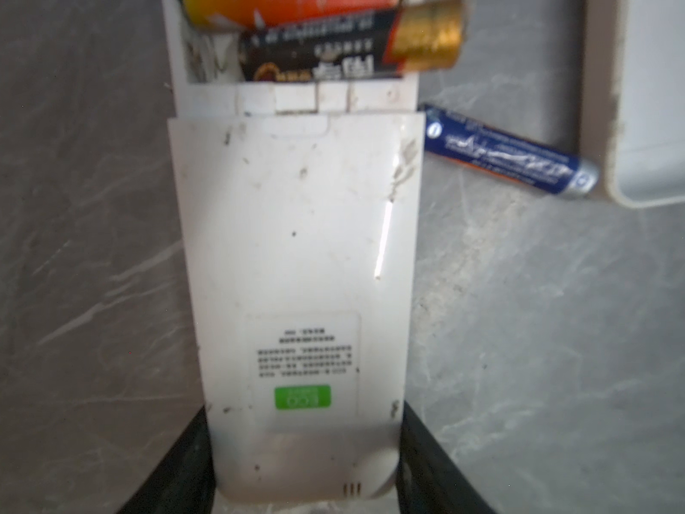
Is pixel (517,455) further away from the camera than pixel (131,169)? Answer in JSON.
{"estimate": true}

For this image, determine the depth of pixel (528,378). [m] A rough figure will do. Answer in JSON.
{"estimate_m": 0.10}

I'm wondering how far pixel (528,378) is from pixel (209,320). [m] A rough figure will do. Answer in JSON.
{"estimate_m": 0.10}

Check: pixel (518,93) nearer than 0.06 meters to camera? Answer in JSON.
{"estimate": false}

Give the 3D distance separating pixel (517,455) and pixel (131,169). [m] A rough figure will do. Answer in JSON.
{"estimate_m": 0.15}

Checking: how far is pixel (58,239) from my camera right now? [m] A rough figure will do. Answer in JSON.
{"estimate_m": 0.08}

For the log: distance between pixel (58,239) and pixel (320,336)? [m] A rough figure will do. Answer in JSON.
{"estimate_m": 0.09}

